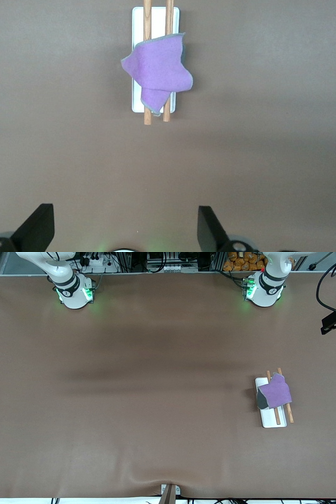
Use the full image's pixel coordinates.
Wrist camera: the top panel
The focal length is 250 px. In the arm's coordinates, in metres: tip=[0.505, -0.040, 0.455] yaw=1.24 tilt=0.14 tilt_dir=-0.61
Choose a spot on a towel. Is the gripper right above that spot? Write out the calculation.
Towel: at (159, 70)
Where the gripper would land: (144, 111)
Offset right in the image ≈ 0.032 m
Offset up in the image ≈ 0.099 m
Image right, in the arm's axes = (cos(yaw), sin(yaw)) = (cos(1.24), sin(1.24)) = (0.325, 0.946)
Image up, in the arm's axes = (-sin(yaw), cos(yaw)) = (-0.946, 0.325)
Move = offset right × image right + offset up × image up = 0.032 × (0.325, 0.946) + 0.099 × (-0.946, 0.325) = (-0.083, 0.062) m
New position = tip + move = (0.505, -0.040) + (-0.083, 0.062) = (0.422, 0.022) m
Length of the move = √((-0.083)² + 0.062²) = 0.104 m
Lined up (within 0.02 m)? 0.104 ≥ 0.02, so no
